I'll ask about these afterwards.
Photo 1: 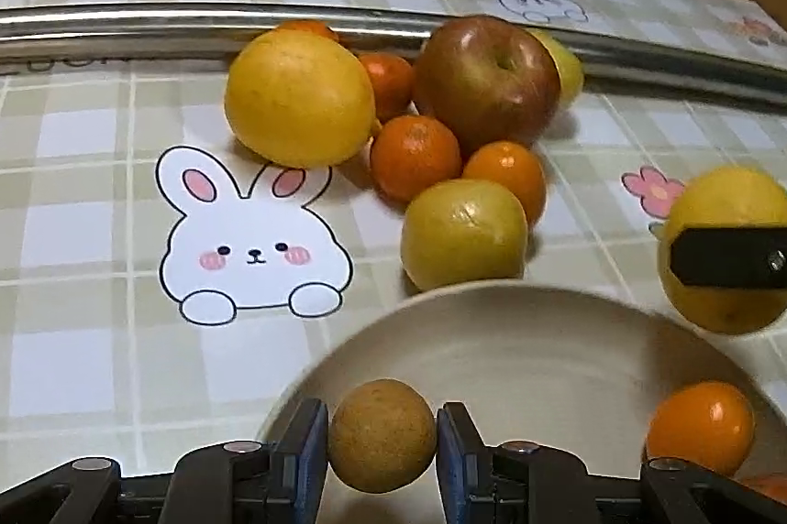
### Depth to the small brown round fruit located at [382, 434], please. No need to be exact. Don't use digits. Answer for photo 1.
six inches

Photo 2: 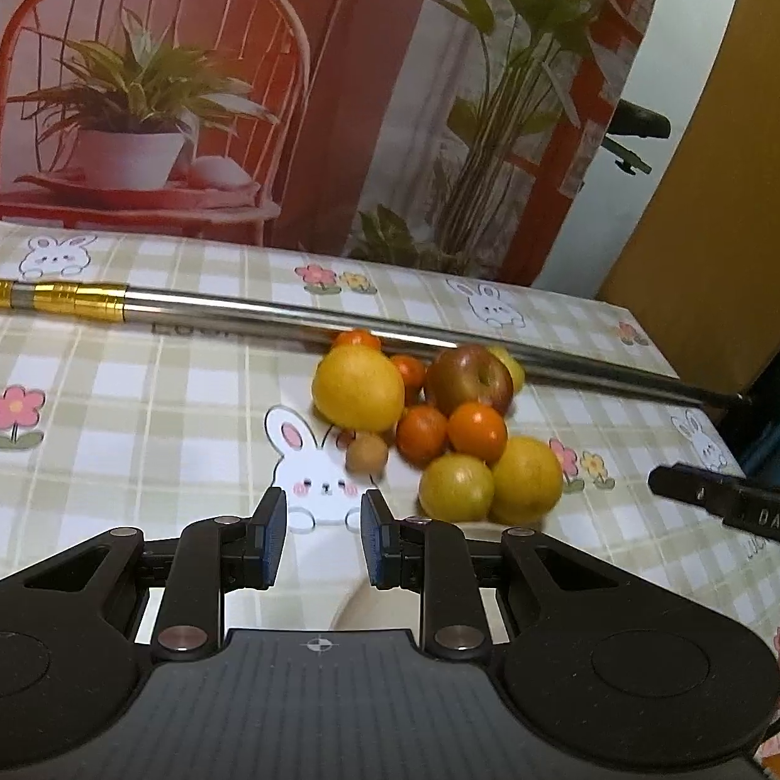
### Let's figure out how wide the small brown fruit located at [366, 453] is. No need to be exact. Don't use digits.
one inch

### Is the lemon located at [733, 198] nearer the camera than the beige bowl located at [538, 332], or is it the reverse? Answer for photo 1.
the lemon

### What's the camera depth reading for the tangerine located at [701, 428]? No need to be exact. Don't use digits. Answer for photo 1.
seven inches

